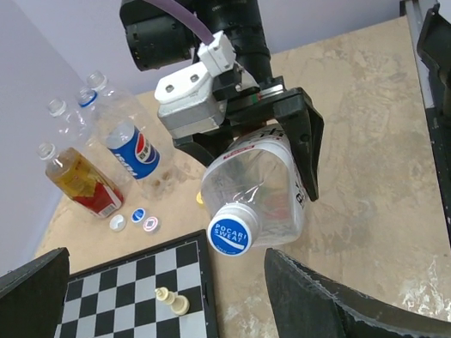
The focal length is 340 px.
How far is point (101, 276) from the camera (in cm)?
54.8
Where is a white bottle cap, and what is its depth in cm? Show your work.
Position in the image: (233, 230)
Edges: (218, 251), (249, 207)
Size in the image = sqrt((249 - 218)^2 + (251 - 207)^2) = 54 px
Real size: about 3.5 cm
Depth = focal length * real size / size in the image = 340 * 3.5 / 54 = 22.0 cm
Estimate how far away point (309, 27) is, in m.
0.66
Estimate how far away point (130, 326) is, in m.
0.47
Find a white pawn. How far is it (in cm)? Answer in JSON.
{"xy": [179, 304], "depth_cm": 43.1}
